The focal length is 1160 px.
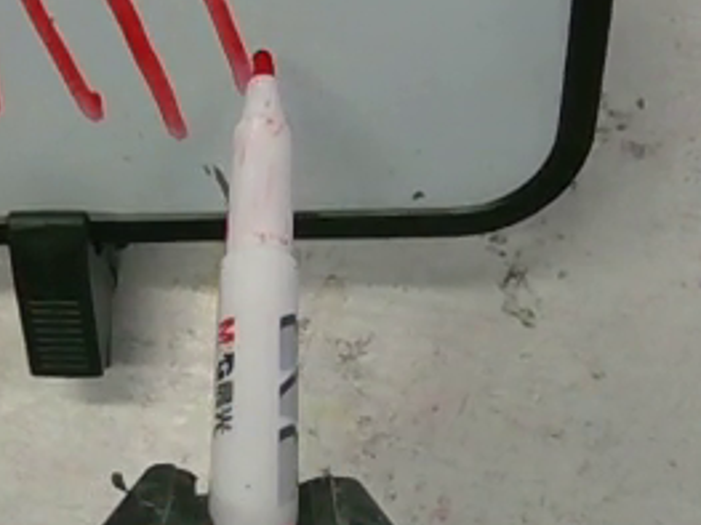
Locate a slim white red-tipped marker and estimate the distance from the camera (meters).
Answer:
[249, 283], 0.140 meters

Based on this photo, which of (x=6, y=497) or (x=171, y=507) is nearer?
(x=171, y=507)

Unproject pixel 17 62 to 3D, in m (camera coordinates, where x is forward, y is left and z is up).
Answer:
(0.174, 0.050, 0.030)

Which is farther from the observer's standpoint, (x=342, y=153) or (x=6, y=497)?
(x=6, y=497)

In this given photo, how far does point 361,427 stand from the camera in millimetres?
211

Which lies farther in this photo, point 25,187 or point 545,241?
point 545,241

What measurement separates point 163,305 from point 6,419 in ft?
0.120

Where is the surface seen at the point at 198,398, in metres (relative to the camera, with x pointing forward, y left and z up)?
(0.213, 0.028, -0.025)

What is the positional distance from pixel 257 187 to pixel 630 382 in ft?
0.310

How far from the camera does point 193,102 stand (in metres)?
0.178

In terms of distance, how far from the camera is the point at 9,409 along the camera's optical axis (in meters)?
0.213

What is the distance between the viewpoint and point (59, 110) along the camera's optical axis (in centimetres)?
17.9

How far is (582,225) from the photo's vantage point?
0.219m

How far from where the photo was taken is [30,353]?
0.641ft

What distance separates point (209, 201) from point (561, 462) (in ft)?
0.258

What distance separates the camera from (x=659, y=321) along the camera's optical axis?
215 mm

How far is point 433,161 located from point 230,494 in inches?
2.98

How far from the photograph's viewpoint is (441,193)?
188 millimetres
